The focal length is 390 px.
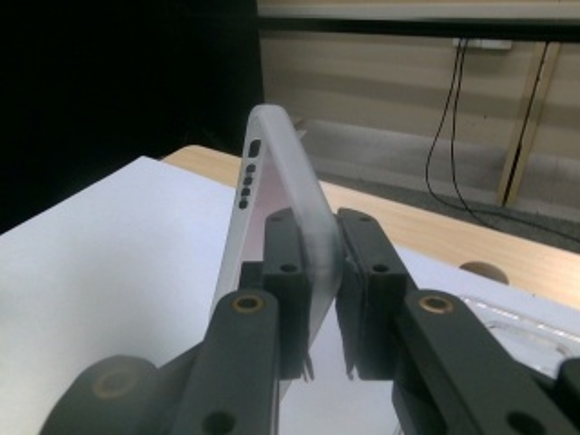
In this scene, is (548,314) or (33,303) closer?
(548,314)

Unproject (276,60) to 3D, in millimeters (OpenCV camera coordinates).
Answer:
(-58, -670, 1677)

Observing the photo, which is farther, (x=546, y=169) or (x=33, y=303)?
(x=546, y=169)

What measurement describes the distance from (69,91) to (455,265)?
1064 mm

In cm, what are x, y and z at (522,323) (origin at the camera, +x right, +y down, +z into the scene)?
(20.0, 9.1, 34.0)

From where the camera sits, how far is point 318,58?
1.56 m

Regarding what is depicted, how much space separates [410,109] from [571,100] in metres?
0.49

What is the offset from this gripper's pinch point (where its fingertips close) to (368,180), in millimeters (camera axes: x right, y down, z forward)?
(351, -177, 1684)

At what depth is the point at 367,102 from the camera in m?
1.55

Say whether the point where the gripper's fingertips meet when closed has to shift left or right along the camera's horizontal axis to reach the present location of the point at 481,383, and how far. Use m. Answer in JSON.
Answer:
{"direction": "right", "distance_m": 0.019}

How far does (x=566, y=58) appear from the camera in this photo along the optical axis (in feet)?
3.81

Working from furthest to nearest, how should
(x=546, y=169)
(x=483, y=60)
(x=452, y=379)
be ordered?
(x=546, y=169) > (x=483, y=60) > (x=452, y=379)

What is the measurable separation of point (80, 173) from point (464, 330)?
1.26 meters

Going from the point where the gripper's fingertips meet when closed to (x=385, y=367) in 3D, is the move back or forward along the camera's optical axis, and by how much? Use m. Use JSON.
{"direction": "back", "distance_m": 0.034}

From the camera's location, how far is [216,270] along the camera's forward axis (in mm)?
429

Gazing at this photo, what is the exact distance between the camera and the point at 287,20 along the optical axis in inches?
44.79

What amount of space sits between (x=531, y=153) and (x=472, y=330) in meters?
1.54

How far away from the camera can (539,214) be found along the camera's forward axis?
1492mm

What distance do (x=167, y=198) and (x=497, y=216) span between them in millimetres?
1355

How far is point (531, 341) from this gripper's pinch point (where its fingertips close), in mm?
303

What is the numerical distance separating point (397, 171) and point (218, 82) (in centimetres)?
90.4

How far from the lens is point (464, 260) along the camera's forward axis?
0.44 metres

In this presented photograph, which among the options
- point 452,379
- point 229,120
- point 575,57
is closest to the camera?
point 452,379

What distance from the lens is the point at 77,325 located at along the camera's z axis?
1.272 ft

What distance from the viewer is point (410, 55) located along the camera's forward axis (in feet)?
4.48

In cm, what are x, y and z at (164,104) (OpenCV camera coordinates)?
(-42.9, -38.6, 133.0)
